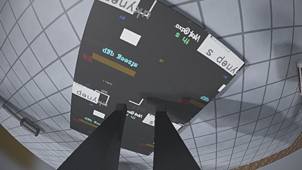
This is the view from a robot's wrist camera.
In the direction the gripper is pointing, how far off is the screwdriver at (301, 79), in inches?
1.0 in

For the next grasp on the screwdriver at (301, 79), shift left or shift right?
Right

